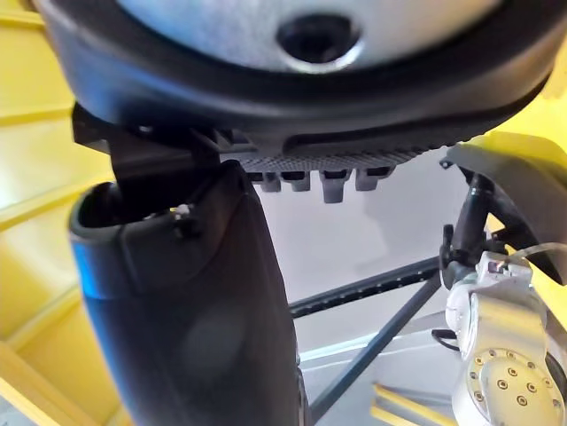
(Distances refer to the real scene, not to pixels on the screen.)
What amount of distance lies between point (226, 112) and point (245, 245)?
3.2 centimetres

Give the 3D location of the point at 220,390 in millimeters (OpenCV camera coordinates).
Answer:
(-17, 42, 66)

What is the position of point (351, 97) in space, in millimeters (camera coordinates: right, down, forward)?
(12, -23, 53)

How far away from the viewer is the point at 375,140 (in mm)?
62

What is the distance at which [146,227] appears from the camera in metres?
0.051

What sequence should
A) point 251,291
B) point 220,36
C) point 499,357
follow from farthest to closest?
point 499,357 → point 251,291 → point 220,36

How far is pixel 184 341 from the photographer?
0.194ft

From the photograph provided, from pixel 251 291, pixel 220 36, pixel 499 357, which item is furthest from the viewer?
pixel 499 357

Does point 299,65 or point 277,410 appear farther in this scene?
point 277,410

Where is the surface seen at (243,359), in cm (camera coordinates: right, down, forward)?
(-1.2, 3.5, 6.7)

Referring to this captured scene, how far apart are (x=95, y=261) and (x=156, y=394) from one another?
1.35 inches

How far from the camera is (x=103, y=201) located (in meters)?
0.061

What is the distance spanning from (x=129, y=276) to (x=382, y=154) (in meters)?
0.066

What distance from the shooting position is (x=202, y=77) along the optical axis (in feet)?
0.162

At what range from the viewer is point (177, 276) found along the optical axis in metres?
0.055

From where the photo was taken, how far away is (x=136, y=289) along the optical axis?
0.176ft

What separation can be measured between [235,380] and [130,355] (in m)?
0.025

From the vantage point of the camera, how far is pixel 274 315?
77 millimetres

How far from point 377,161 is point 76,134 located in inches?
2.98

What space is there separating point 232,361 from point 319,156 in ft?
0.185

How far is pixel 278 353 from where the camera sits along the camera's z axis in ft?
0.260

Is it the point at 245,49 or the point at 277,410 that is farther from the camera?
the point at 277,410

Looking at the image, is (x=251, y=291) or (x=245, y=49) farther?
(x=251, y=291)
